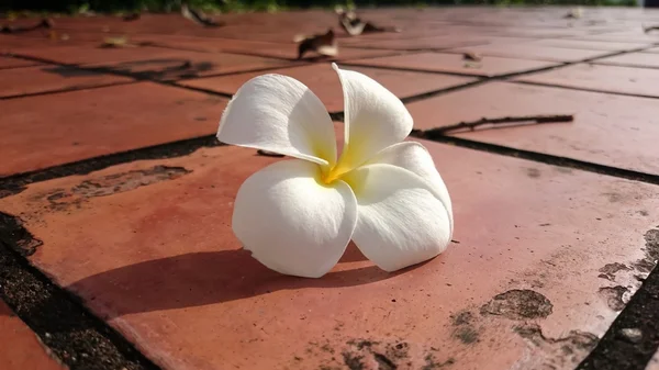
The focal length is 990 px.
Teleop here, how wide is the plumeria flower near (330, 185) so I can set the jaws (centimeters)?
Approximately 7.1 cm
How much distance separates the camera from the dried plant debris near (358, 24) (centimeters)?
Approximately 98.5 cm
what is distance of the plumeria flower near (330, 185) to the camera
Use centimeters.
Approximately 28.3 cm
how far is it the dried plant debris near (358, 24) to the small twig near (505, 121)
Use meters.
Approximately 0.592 m
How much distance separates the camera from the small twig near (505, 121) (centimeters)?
Approximately 41.0 cm
